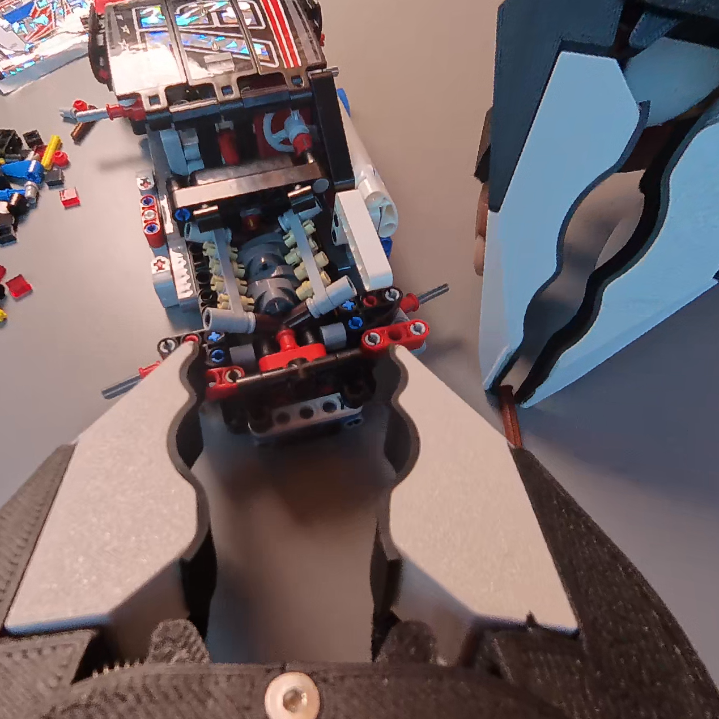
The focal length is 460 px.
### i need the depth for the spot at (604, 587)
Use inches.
It's 2.8 inches away.

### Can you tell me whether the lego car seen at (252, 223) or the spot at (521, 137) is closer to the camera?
The closer one is the spot at (521, 137).

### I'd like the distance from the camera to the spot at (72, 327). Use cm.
Somewhere near 17.9 centimetres.

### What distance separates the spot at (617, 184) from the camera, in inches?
Estimated at 9.7 inches.

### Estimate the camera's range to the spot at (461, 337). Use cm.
Looks like 19.5 centimetres.

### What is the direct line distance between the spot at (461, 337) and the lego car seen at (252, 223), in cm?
The distance is about 9.4 centimetres.

